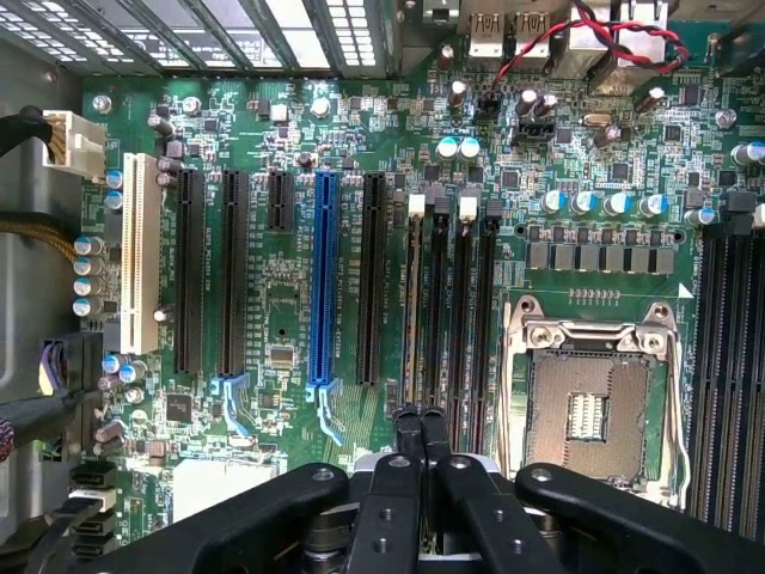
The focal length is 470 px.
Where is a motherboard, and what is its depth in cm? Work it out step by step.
Location: (325, 256)
Endpoints: (75, 304), (700, 264)
Apparent size = sqrt((700 - 75)**2 + (304 - 264)**2) = 626 px
Actual size ~ 27.2 cm
Distance = focal length * actual size / apparent size = 470 * 27.2 / 626 = 20.4 cm
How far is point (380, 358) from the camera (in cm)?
20.8
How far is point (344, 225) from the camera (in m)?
0.207
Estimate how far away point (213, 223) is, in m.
0.210
